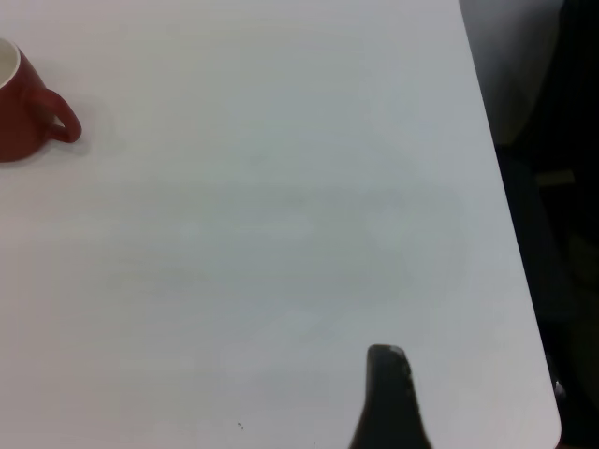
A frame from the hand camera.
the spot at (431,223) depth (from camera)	20.5 inches
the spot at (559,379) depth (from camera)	26.0 inches
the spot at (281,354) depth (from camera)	18.0 inches
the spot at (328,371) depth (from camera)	17.8 inches
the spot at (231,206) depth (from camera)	20.6 inches
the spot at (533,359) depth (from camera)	18.3 inches
